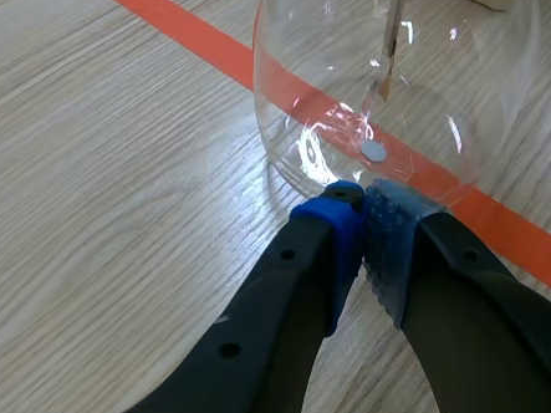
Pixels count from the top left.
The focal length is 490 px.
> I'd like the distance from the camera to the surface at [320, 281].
~0.097 m
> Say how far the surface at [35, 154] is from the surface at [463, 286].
~0.186 m
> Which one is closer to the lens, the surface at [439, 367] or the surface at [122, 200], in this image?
the surface at [439, 367]
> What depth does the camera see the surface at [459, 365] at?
~0.085 m
